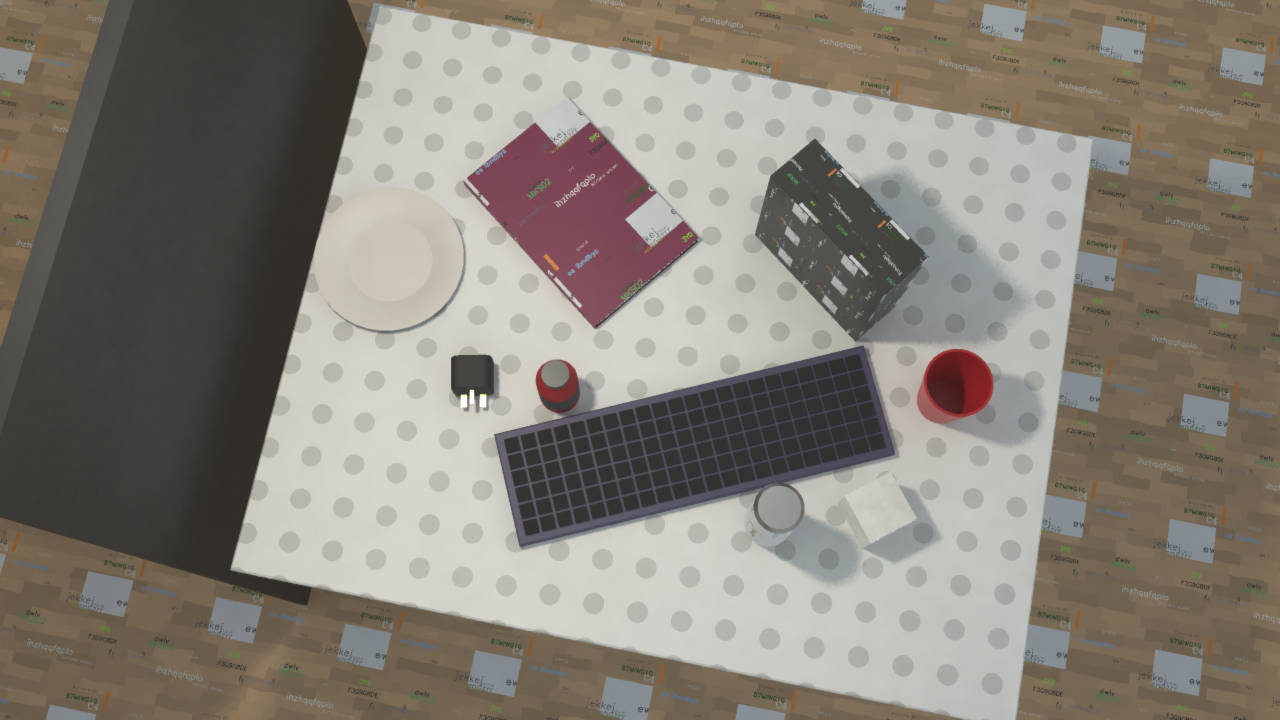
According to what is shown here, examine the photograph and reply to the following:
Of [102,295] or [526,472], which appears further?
[526,472]

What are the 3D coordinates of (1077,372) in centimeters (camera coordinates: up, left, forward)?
(-2.0, -69.5, 227.0)

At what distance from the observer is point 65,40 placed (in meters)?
2.392

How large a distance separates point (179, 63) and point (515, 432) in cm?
54.7

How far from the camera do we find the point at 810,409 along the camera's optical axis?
1.616 m

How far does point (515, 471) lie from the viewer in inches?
62.89

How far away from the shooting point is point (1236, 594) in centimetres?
219.0

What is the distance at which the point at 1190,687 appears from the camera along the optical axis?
2.157 metres

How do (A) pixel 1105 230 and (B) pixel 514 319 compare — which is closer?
(B) pixel 514 319

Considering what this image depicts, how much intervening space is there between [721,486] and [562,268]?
31.2cm

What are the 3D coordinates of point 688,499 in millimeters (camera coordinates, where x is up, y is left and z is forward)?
(-156, -54, 1594)

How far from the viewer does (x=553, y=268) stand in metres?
1.654

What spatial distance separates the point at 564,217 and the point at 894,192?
1.287 ft

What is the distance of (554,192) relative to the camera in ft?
5.499

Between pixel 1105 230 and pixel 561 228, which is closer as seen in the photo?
pixel 561 228

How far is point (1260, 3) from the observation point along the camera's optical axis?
242.1 cm

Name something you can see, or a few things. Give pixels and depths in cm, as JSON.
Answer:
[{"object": "bottle", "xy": [558, 385], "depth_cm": 153.6}, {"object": "keyboard", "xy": [692, 445], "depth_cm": 160.6}]

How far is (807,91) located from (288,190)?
24.83 inches
